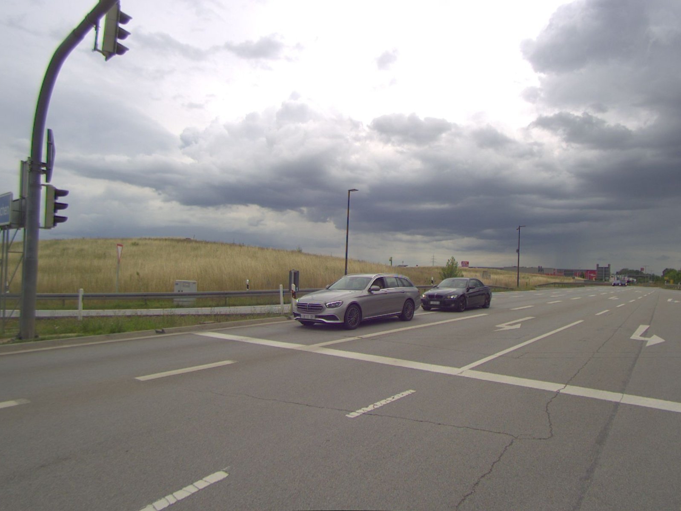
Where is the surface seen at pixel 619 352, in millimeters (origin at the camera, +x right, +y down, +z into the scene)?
(5240, 1759, 7821)

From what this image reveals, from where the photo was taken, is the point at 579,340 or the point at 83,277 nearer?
the point at 579,340

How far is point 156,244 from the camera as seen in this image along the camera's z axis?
48686mm

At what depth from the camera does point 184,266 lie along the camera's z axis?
29.5m

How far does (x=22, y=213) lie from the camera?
10584 millimetres

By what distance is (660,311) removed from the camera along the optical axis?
16.3m

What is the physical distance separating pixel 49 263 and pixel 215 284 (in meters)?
17.2

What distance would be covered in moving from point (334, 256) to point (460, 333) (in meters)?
34.4

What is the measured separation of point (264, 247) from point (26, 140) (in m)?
40.0

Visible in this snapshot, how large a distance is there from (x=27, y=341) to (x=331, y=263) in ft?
92.9

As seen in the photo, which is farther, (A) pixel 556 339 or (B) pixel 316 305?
(B) pixel 316 305

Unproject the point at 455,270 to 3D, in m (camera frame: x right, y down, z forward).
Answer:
(11.12, 1.35, 40.30)

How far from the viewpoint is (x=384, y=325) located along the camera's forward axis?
11.2m

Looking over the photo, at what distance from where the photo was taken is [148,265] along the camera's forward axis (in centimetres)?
3169

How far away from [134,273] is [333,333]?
2286 cm

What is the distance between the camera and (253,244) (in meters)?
50.1

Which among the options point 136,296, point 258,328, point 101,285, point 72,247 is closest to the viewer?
point 258,328

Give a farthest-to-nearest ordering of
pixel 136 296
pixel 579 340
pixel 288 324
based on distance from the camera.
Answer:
pixel 136 296, pixel 288 324, pixel 579 340

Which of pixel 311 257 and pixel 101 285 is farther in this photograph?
pixel 311 257

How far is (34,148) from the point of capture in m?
9.37

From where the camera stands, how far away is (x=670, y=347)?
848 centimetres

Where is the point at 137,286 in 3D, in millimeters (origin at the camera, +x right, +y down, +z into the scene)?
(-12245, 1794, 25354)

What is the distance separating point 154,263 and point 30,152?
24.3 metres
